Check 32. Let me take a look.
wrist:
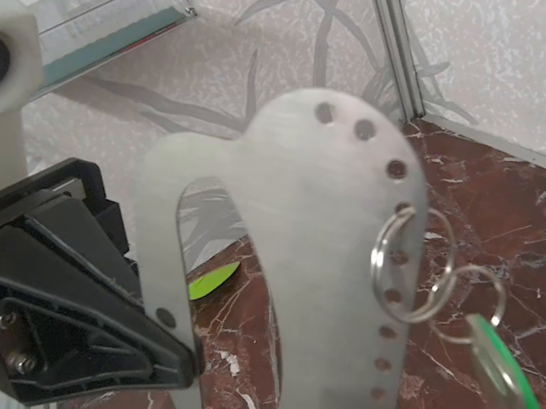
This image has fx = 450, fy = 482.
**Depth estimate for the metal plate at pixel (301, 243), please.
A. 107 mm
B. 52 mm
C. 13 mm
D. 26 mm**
A. 107 mm

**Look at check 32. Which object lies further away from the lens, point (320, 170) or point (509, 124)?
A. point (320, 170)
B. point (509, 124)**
B. point (509, 124)

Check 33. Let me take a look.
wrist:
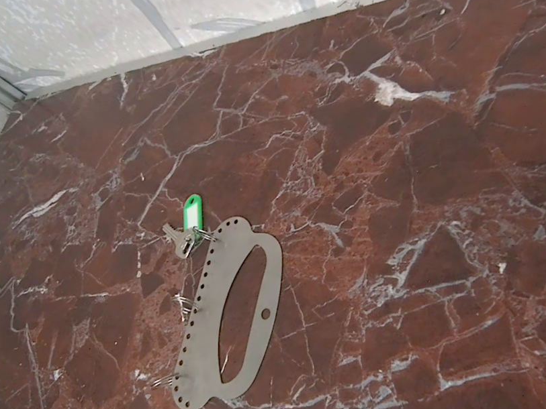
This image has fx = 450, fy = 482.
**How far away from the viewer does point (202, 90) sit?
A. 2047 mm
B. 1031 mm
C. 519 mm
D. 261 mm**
C. 519 mm

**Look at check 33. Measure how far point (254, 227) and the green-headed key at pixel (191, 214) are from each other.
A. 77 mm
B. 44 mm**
A. 77 mm

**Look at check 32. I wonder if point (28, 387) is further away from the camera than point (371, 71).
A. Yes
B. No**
B. No

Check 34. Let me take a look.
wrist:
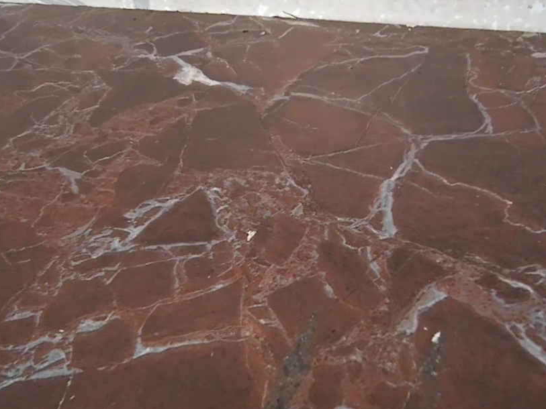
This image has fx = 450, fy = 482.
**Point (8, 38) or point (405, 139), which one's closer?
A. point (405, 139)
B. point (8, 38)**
A. point (405, 139)

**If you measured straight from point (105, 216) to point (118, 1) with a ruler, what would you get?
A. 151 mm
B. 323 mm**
B. 323 mm

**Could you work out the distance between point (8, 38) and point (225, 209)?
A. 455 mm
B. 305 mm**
B. 305 mm

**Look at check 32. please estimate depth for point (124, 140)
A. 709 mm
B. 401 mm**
A. 709 mm

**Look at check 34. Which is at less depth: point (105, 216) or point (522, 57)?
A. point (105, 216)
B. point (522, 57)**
A. point (105, 216)

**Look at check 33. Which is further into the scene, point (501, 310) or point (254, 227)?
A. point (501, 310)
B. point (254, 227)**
B. point (254, 227)

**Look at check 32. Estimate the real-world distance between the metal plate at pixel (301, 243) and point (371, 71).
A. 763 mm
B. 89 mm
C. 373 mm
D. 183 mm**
A. 763 mm

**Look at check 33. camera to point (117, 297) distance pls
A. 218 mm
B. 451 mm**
B. 451 mm

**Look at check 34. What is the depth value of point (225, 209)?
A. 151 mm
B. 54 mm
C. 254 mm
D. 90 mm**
C. 254 mm

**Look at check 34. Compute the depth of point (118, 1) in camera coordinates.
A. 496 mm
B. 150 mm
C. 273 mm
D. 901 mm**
A. 496 mm

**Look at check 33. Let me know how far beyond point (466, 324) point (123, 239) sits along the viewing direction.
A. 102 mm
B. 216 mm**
B. 216 mm

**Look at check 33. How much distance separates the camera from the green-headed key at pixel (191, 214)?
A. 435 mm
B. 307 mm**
A. 435 mm

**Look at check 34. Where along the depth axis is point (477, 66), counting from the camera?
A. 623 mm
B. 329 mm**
B. 329 mm

